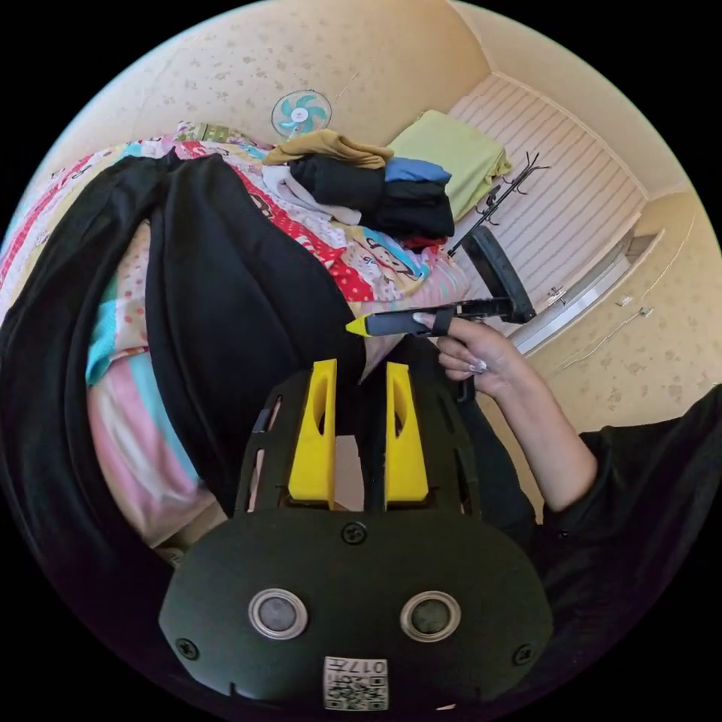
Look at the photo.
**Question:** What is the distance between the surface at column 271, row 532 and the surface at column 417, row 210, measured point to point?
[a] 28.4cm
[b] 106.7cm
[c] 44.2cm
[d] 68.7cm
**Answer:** d

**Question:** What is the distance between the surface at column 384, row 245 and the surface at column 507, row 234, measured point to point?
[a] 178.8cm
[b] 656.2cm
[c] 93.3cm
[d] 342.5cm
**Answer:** a

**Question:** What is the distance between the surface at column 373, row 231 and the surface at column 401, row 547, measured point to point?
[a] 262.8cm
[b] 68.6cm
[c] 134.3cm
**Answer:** b

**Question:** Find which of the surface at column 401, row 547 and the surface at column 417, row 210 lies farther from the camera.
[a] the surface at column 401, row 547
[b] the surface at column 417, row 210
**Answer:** b

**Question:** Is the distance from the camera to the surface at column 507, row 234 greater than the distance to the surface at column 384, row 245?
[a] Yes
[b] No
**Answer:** a

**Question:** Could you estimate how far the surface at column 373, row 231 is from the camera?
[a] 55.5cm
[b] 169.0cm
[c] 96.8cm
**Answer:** a

